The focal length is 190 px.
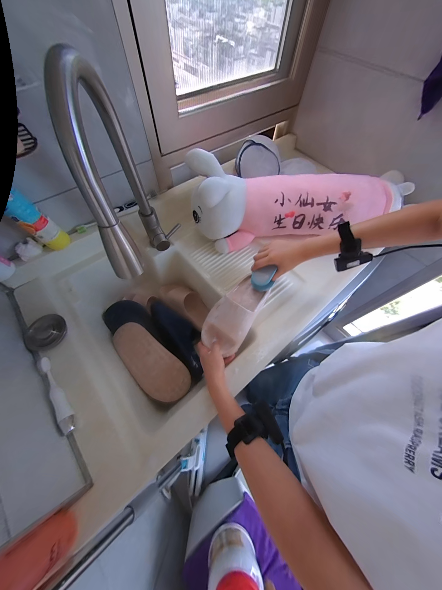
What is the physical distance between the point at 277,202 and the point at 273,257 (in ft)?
0.63

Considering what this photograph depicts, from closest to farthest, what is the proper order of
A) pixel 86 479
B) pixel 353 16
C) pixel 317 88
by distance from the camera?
pixel 86 479 → pixel 353 16 → pixel 317 88

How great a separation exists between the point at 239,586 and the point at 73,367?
2.177 feet

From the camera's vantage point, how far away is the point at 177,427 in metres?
0.40

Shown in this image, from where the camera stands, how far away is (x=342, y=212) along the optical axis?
1.780 feet

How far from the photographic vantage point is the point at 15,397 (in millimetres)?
330

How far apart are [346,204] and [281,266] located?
27.6 cm

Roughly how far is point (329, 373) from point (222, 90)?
84.5 cm

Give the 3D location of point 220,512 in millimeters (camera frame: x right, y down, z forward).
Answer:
(-2, 818, 730)

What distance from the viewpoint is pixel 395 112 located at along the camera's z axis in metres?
0.87

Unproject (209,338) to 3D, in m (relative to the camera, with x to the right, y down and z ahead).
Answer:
(-0.029, 0.106, 0.472)

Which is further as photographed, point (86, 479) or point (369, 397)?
point (86, 479)

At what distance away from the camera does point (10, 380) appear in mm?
346

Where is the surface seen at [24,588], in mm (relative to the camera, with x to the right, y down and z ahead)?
(-241, 358, 236)

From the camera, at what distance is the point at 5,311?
445 millimetres

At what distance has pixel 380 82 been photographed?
0.77 metres

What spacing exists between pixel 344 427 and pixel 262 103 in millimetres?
1093

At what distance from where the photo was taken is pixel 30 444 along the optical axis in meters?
0.31

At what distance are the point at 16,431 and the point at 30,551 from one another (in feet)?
0.49

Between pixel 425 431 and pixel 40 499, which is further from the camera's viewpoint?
pixel 40 499

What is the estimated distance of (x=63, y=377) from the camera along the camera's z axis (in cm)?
40.5

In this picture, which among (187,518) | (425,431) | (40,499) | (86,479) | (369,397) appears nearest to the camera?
(425,431)

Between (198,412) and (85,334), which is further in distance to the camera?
(85,334)
